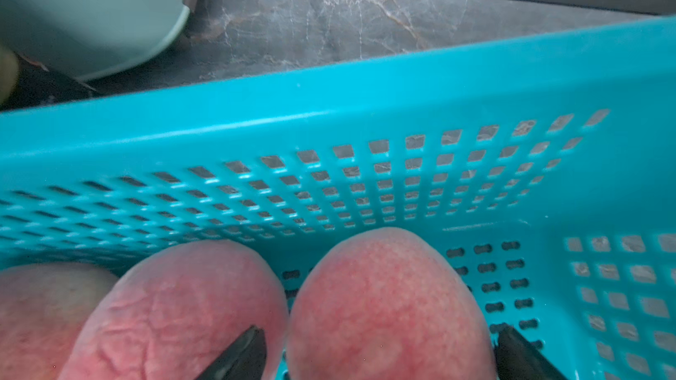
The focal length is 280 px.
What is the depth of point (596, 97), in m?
0.071
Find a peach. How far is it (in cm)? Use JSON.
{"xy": [389, 338], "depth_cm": 7.5}
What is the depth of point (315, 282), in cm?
9.3
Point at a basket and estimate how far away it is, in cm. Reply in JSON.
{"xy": [581, 158], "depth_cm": 10.1}
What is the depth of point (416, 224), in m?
0.148
